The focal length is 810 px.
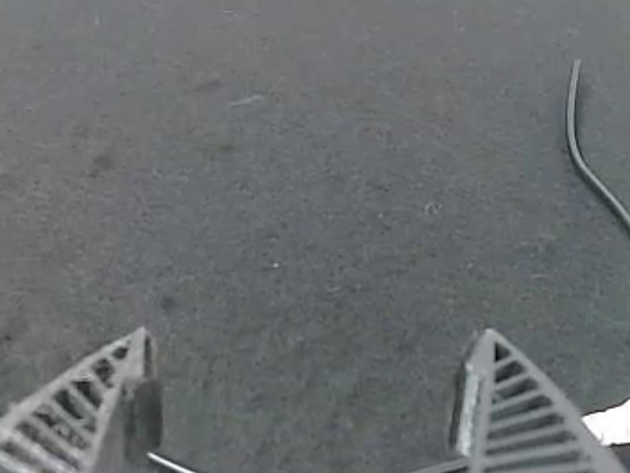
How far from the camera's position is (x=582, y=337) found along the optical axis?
26.2 cm

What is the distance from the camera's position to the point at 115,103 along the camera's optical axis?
0.339 m

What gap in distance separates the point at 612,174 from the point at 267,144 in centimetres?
12.6

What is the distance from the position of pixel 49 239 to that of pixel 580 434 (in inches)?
8.94

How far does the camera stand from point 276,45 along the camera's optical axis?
36.2 centimetres

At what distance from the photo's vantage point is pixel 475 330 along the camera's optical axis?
0.866 ft

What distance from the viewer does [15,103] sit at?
1.120 ft

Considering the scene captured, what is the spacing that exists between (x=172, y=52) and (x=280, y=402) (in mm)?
182

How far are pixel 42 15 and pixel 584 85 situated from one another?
24.9 cm

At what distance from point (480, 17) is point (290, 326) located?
0.183 meters

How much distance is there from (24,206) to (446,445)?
17.5 centimetres

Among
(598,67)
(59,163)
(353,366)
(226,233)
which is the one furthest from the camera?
(598,67)

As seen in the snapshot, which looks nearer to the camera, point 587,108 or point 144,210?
point 144,210

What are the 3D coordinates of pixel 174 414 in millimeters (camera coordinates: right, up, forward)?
(-43, -54, 245)

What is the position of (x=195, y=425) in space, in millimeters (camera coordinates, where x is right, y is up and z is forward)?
(-36, -57, 243)

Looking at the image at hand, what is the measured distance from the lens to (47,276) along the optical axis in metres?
0.279

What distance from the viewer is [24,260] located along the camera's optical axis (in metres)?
0.284

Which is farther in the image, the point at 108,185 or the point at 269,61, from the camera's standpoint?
the point at 269,61

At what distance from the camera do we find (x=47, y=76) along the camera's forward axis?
1.157 feet

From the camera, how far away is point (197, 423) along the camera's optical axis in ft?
0.798

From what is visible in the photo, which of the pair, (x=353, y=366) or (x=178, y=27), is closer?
(x=353, y=366)

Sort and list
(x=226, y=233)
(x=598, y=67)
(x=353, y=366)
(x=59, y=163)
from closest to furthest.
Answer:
(x=353, y=366) < (x=226, y=233) < (x=59, y=163) < (x=598, y=67)

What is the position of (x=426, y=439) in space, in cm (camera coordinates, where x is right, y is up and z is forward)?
(3.2, -5.8, 24.0)
